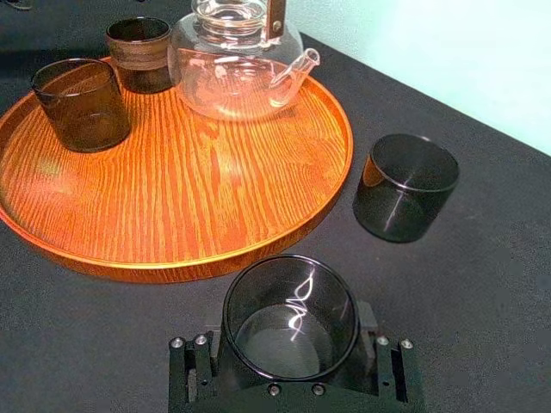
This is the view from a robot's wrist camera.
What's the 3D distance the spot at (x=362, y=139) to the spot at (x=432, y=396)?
Around 24.2 centimeters.
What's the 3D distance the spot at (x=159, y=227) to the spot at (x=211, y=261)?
Around 6.3 centimeters.
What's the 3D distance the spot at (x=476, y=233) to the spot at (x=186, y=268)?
Around 23.1 centimeters.
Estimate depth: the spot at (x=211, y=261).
22.4 centimeters or so.
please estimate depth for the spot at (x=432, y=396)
Maybe 19.5 centimeters.
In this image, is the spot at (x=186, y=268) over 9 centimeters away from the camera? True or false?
True
